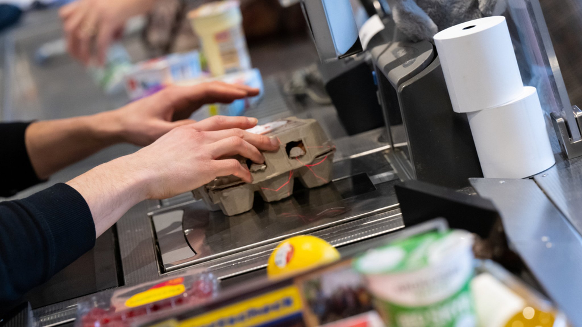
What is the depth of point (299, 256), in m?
1.061
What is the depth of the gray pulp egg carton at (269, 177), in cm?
126.7
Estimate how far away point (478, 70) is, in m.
1.145
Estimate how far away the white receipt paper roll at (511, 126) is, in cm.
116.8
